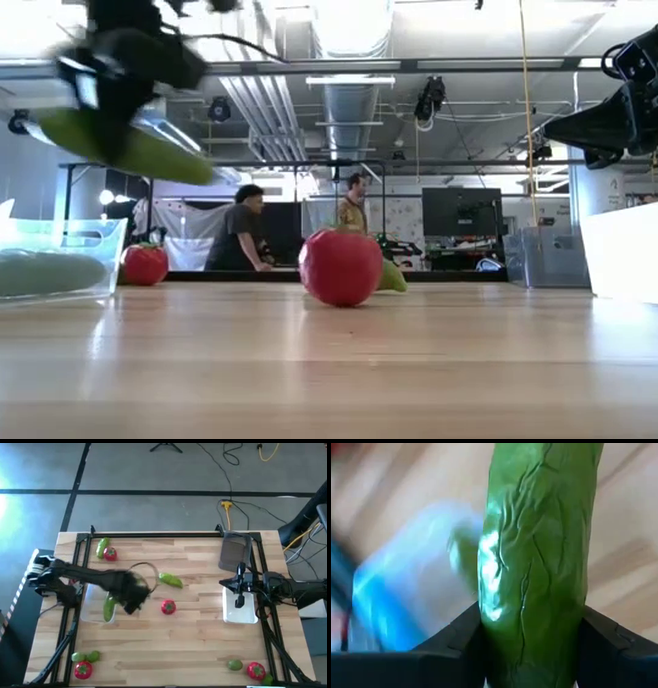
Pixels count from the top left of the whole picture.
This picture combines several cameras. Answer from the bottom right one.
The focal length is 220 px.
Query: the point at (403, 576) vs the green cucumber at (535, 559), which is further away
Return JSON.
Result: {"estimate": "point at (403, 576)"}
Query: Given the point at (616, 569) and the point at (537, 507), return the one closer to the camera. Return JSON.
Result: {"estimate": "point at (537, 507)"}
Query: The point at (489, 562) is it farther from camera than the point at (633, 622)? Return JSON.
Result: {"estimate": false}
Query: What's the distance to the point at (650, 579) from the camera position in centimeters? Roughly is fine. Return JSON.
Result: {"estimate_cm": 20}
